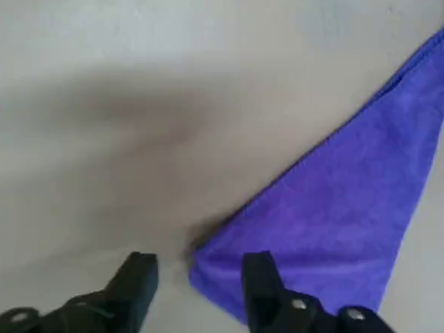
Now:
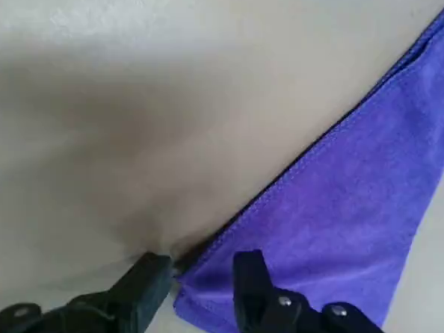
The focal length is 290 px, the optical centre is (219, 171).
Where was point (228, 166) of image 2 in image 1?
[240, 165]
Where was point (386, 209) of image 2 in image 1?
[374, 212]
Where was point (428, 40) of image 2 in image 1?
[404, 74]
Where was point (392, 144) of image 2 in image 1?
[377, 156]
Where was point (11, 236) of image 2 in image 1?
[78, 207]
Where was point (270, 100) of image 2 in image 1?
[275, 116]
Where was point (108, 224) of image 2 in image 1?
[146, 204]
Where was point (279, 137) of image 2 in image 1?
[281, 145]
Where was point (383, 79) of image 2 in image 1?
[368, 103]
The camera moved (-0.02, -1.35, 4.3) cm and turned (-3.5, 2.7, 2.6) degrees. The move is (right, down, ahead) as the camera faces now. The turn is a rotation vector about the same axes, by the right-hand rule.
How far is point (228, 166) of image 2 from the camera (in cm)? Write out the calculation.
Match in image 1: (240, 165)
Lens distortion: small
Without the rotation = (240, 165) rotated by (3.5, -2.7, -2.6) degrees = (226, 147)
Disparity in y = 147 - 166 = -19 px
Pixels from centre = 147 - 171 = -24 px
Depth = (focal length × move down - pixels from centre × move ahead) / disparity = (290 × (-1.35) - (-24) × 4.3) / (-19) = (-391.5 - (-103.2)) / (-19) = -288.3 / (-19) = 15.2 cm
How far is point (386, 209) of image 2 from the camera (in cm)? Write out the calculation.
Match in image 1: (374, 212)
Lens distortion: small
Without the rotation = (374, 212) rotated by (3.5, -2.7, -2.6) degrees = (357, 187)
Disparity in x = 357 - 386 = -29 px
Pixels from centre = 357 - 219 = 138 px
Depth = (focal length × move right - pixels from centre × move ahead) / disparity = (290 × (-0.02) - 138 × 4.3) / (-29) = (-5.8 - 593.4) / (-29) = -599.2 / (-29) = 20.7 cm
